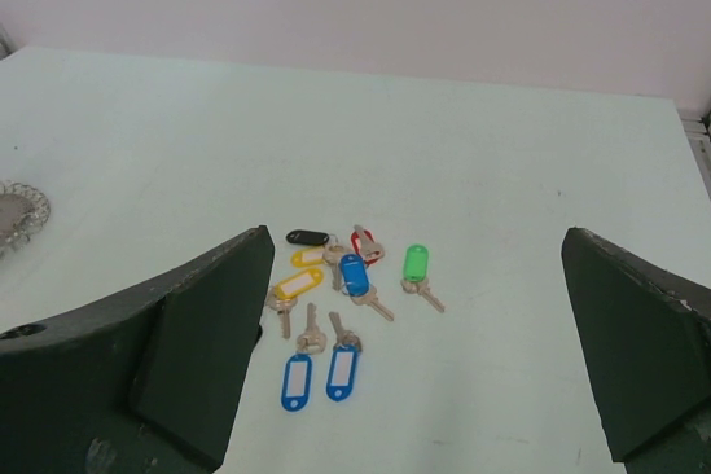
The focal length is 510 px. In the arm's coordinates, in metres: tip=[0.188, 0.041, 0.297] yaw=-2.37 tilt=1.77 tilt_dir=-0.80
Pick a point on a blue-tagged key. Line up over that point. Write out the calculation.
Blue-tagged key: at (298, 367)
Spot straight below the gripper: below the picture
Gap right in the picture ≈ -0.109 m
Gap up in the picture ≈ 0.123 m
Picture right, in the arm's axes = (cos(yaw), sin(yaw)) = (cos(-2.37), sin(-2.37)) = (-0.717, -0.697)
Picture up, in the arm's axes = (-sin(yaw), cos(yaw)) = (0.697, -0.717)
Move = gap right × picture right + gap up × picture up = -0.109 × (-0.717, -0.697) + 0.123 × (0.697, -0.717) = (0.164, -0.012) m
Goal = tip + move = (0.188, 0.041) + (0.164, -0.012) = (0.352, 0.029) m
Distance to move = √(0.164² + (-0.012)²) = 0.164 m
Lined up to begin with (within 0.02 m)? 0.164 ≥ 0.02, so no
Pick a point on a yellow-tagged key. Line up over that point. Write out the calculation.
Yellow-tagged key: at (308, 279)
Spot straight below the gripper: below the picture
Gap right in the picture ≈ -0.115 m
Gap up in the picture ≈ 0.213 m
Picture right, in the arm's axes = (cos(yaw), sin(yaw)) = (cos(-2.37), sin(-2.37)) = (-0.717, -0.697)
Picture up, in the arm's axes = (-sin(yaw), cos(yaw)) = (0.697, -0.717)
Move = gap right × picture right + gap up × picture up = -0.115 × (-0.717, -0.697) + 0.213 × (0.697, -0.717) = (0.231, -0.073) m
Goal = tip + move = (0.188, 0.041) + (0.231, -0.073) = (0.419, -0.032) m
Distance to move = √(0.231² + (-0.073)²) = 0.242 m
Lined up to begin with (within 0.02 m)? 0.242 ≥ 0.02, so no
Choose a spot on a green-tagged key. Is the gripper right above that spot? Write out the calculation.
Green-tagged key: at (416, 266)
Spot straight below the gripper: below the picture
Gap right in the picture ≈ -0.010 m
Gap up in the picture ≈ 0.228 m
Picture right, in the arm's axes = (cos(yaw), sin(yaw)) = (cos(-2.37), sin(-2.37)) = (-0.717, -0.697)
Picture up, in the arm's axes = (-sin(yaw), cos(yaw)) = (0.697, -0.717)
Move = gap right × picture right + gap up × picture up = -0.010 × (-0.717, -0.697) + 0.228 × (0.697, -0.717) = (0.166, -0.157) m
Goal = tip + move = (0.188, 0.041) + (0.166, -0.157) = (0.354, -0.116) m
Distance to move = √(0.166² + (-0.157)²) = 0.228 m
Lined up (within 0.02 m)? 0.228 ≥ 0.02, so no
